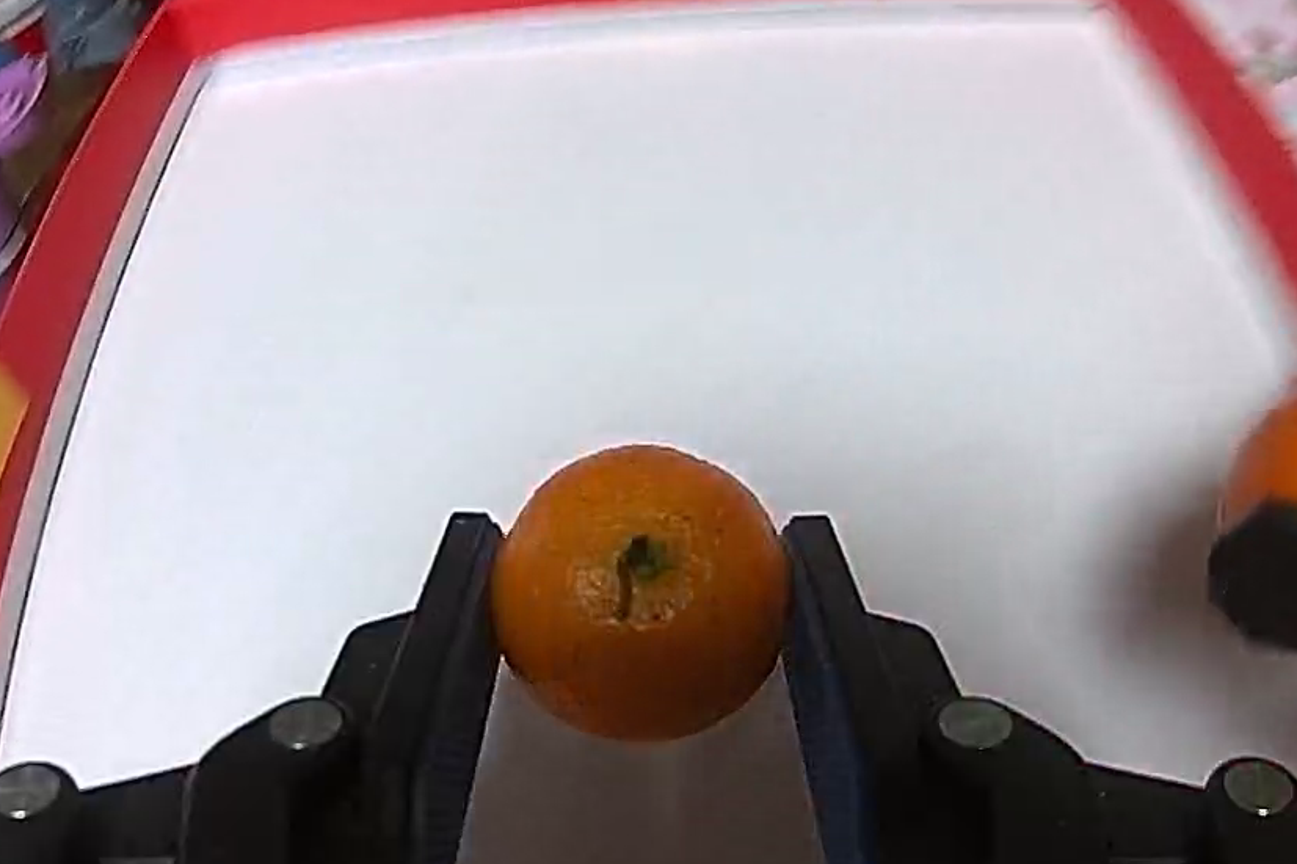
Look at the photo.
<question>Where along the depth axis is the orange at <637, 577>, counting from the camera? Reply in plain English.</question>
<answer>97 mm from the camera.</answer>
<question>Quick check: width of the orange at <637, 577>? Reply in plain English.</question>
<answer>About 32 mm across.</answer>
